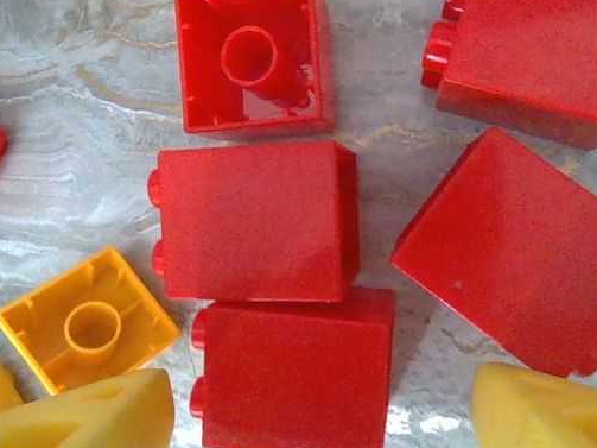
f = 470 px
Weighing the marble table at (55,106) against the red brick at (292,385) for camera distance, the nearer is the red brick.
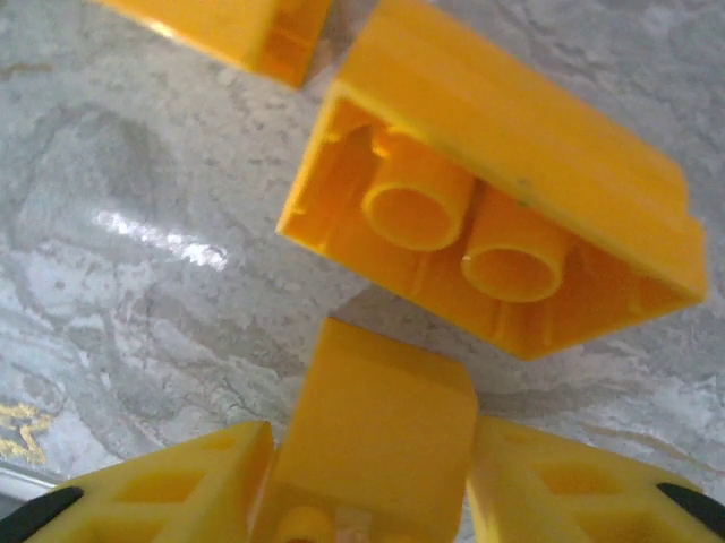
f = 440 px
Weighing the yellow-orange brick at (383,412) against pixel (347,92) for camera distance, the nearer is pixel (347,92).
